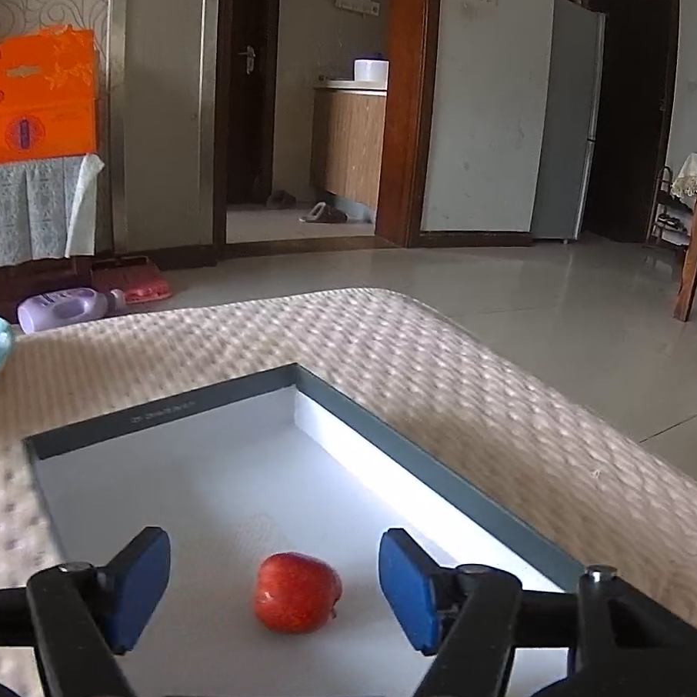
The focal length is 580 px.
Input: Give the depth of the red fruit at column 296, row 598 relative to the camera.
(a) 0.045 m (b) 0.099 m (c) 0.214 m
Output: (c) 0.214 m
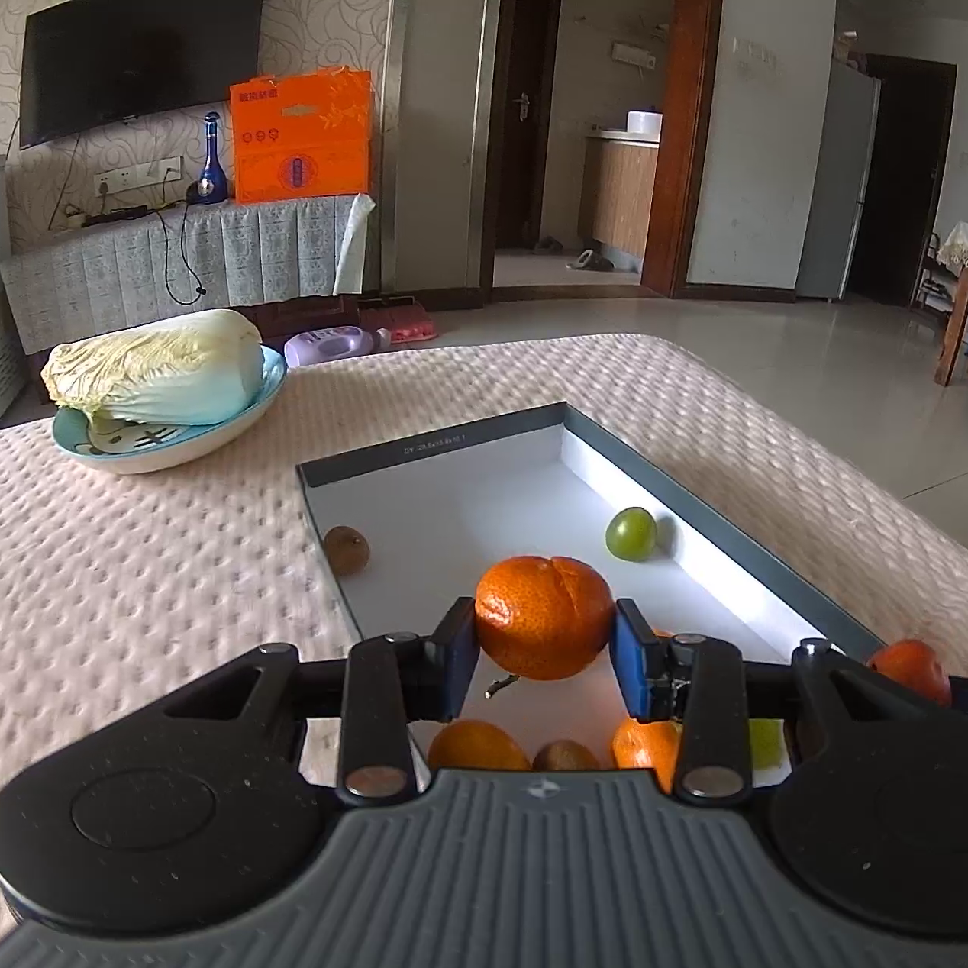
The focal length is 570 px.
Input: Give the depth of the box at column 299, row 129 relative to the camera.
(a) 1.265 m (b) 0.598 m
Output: (a) 1.265 m
